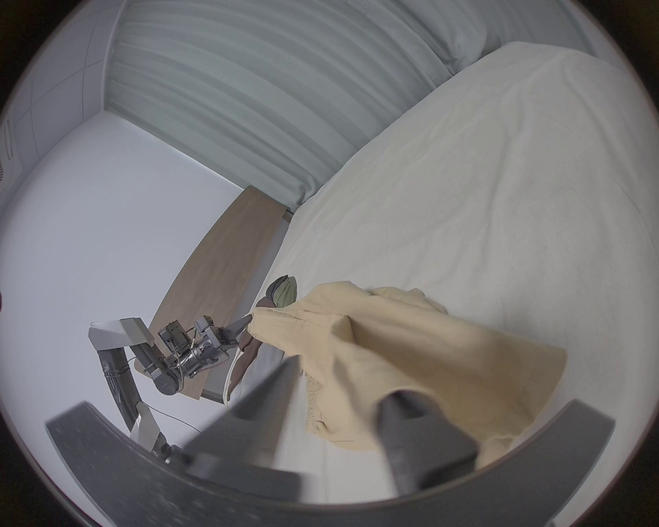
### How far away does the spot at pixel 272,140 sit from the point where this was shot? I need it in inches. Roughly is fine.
Roughly 41 inches

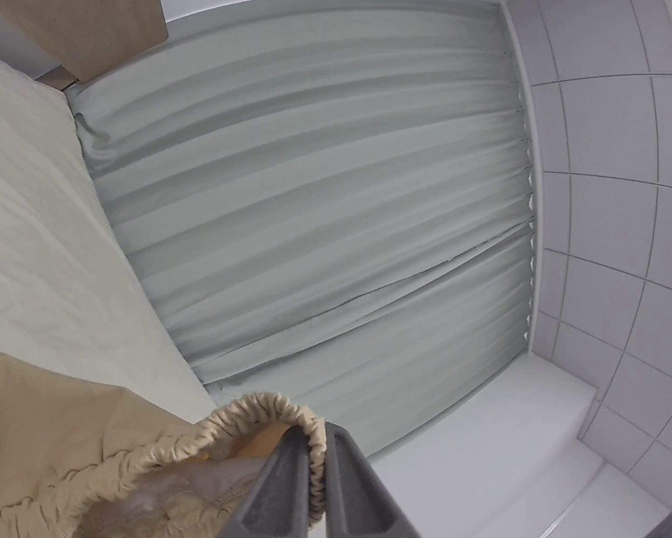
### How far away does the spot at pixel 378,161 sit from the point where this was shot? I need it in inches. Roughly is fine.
Roughly 51 inches

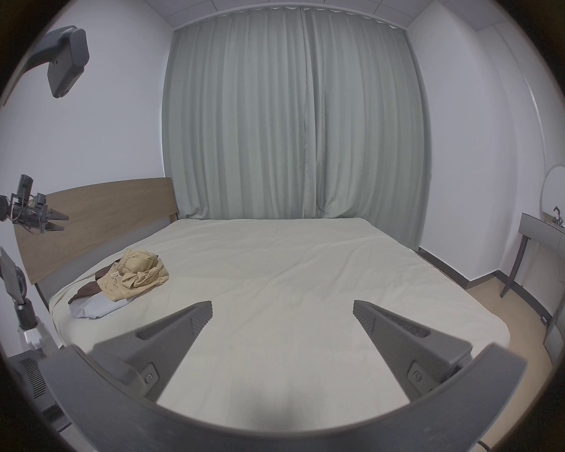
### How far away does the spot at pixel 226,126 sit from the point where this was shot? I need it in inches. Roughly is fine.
Roughly 48 inches

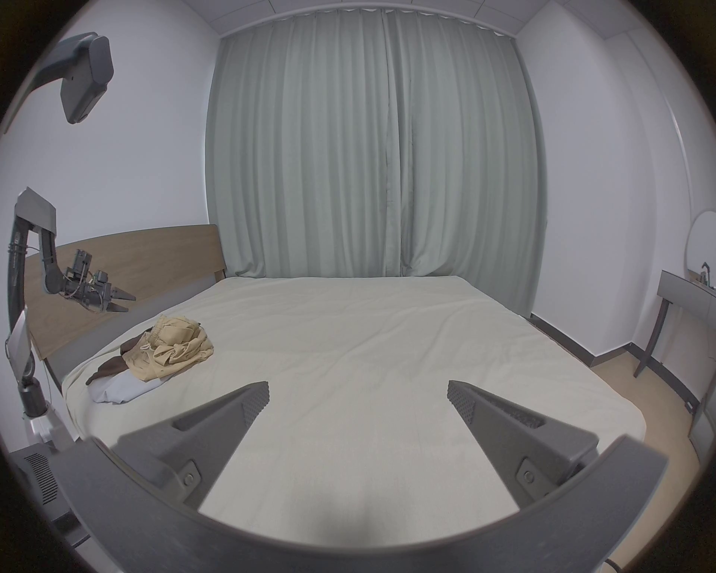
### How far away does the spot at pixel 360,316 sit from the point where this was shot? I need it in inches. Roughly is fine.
Roughly 32 inches

